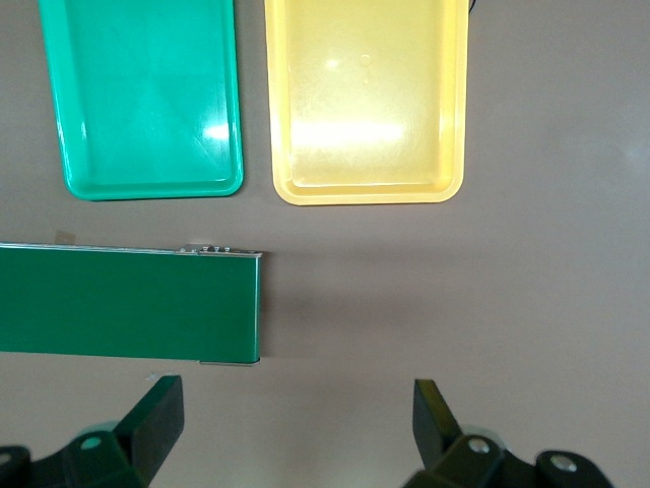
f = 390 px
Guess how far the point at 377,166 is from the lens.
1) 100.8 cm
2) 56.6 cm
2) 56.6 cm
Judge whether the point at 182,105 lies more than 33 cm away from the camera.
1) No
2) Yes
2) Yes
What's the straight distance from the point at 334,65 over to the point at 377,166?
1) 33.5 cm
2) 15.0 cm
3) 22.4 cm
2) 15.0 cm
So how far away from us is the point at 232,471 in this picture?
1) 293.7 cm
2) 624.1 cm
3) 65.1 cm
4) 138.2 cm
3) 65.1 cm
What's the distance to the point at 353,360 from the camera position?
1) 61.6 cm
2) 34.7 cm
1) 61.6 cm
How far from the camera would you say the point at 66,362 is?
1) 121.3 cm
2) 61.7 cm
2) 61.7 cm
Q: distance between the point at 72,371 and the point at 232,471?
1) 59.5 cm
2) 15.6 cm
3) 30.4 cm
3) 30.4 cm
